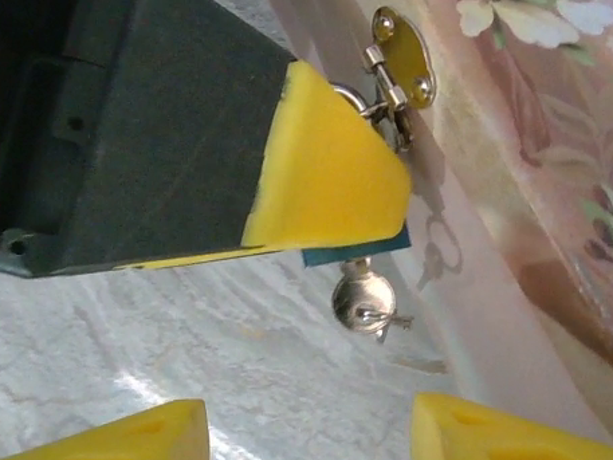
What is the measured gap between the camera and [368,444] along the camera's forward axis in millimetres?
227

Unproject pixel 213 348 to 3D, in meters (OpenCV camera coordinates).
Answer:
(-0.045, 0.057, 0.252)

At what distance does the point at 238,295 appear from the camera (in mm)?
253

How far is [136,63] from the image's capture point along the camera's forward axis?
0.091 meters

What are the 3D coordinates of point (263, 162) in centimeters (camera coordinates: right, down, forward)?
(-0.7, -1.2, 9.0)

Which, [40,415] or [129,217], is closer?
[129,217]

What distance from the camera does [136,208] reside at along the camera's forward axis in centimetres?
9.0

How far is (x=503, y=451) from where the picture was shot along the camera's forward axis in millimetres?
72

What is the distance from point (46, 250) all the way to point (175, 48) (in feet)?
0.143

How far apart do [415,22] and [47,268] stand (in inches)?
3.26

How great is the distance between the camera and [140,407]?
259 millimetres

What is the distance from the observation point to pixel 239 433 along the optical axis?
0.243 m

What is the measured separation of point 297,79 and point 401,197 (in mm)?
36

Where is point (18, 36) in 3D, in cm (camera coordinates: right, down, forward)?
(-5.2, -3.5, 9.3)

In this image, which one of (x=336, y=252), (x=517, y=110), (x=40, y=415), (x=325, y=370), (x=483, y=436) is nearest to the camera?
(x=483, y=436)

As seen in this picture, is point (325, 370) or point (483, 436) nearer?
point (483, 436)

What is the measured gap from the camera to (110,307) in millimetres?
271

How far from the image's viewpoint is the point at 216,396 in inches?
9.80

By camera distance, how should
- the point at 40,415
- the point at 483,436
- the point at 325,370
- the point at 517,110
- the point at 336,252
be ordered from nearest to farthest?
1. the point at 483,436
2. the point at 517,110
3. the point at 336,252
4. the point at 325,370
5. the point at 40,415

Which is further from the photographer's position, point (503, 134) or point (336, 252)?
point (336, 252)

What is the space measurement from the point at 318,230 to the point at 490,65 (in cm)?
4.4

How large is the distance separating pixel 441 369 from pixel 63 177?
0.577 ft

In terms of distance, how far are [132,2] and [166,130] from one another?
2.5 cm
